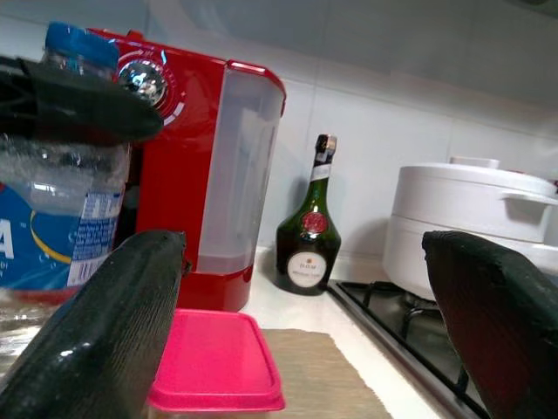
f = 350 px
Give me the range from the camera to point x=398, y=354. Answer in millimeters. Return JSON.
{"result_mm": 356}
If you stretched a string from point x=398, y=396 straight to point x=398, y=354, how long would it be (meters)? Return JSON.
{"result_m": 0.067}
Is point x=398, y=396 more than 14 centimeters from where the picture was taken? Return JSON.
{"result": true}
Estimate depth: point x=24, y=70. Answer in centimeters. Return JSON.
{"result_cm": 13.8}
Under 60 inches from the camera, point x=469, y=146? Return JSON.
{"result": true}
